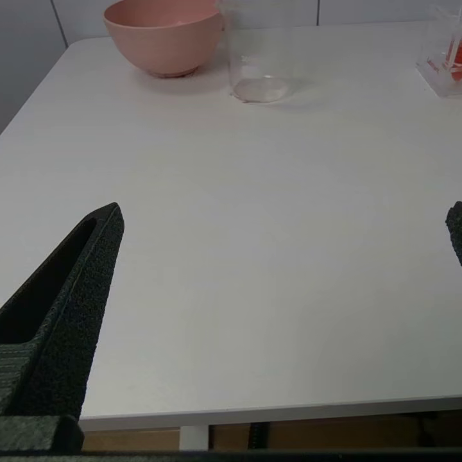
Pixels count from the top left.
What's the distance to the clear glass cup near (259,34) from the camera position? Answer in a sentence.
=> The scene depth at the clear glass cup near (259,34) is 0.474 metres.
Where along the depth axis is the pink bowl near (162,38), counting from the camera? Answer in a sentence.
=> The estimated depth of the pink bowl near (162,38) from the camera is 0.474 metres.
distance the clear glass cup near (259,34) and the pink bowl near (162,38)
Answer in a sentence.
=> The real-world distance between the clear glass cup near (259,34) and the pink bowl near (162,38) is approximately 0.112 metres.
